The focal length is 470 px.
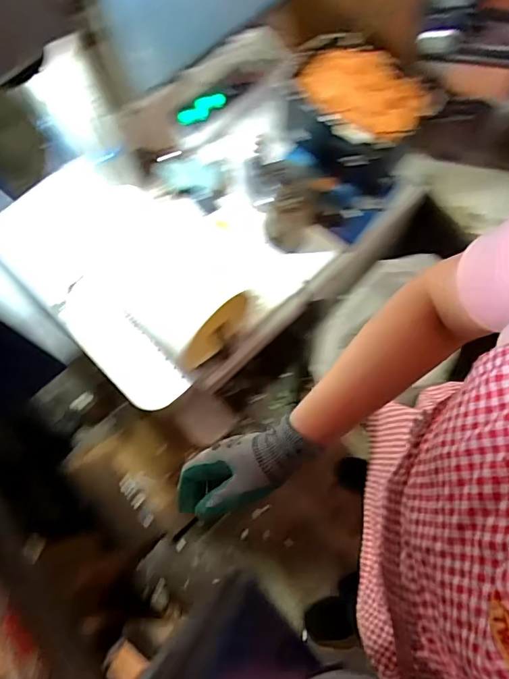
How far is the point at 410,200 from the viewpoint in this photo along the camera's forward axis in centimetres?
103.9

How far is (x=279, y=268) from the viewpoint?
1.06m

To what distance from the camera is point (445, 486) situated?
331 millimetres

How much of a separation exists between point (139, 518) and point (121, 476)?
0.480ft

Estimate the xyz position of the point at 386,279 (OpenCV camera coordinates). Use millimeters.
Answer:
(330, -149, 1173)

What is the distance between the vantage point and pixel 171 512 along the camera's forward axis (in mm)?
1551

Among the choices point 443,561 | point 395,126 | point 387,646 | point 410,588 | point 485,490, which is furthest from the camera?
point 395,126

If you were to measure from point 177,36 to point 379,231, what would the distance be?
617mm

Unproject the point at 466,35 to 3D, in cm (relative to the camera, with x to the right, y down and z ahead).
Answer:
(36.3, -52.2, 80.6)

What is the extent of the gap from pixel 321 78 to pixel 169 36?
1.187 ft

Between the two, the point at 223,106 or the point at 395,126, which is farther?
the point at 223,106

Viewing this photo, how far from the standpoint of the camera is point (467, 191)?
41.78 inches

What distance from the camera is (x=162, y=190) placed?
1019 millimetres

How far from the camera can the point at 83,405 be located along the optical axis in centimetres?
156.5

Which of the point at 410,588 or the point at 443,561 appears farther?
the point at 410,588

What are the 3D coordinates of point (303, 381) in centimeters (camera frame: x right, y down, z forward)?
(17.5, 14.9, 168.1)

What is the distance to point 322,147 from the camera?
0.93 m

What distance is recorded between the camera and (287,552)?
54.78 inches

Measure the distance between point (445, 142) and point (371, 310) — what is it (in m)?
0.40

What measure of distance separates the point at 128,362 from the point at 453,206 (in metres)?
0.80

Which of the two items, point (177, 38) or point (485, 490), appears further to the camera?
point (177, 38)

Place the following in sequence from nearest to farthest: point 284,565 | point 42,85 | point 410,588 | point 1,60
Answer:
point 410,588
point 1,60
point 42,85
point 284,565

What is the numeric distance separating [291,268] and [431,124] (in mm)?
408
